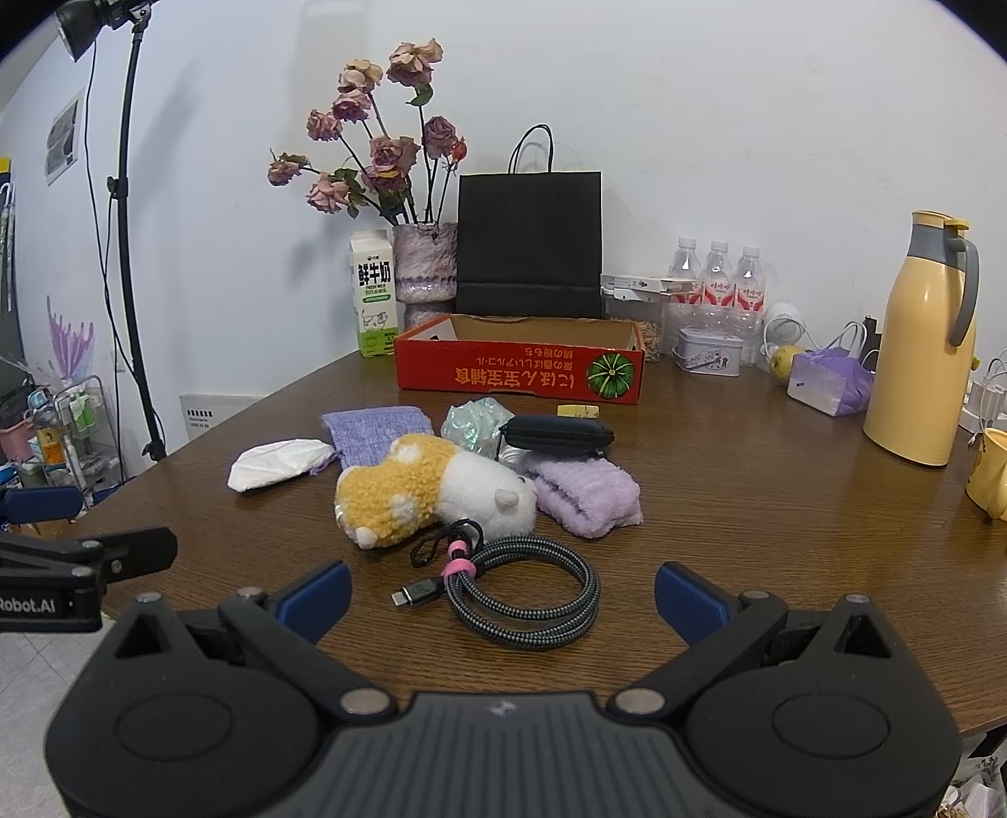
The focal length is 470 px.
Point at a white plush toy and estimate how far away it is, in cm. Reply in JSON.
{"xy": [428, 481], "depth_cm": 31.4}
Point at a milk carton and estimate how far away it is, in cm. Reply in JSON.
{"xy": [372, 260], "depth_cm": 76.4}
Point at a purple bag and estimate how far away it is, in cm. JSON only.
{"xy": [830, 382], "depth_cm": 54.8}
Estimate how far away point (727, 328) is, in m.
0.768
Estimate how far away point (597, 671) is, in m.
0.219
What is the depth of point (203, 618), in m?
0.075
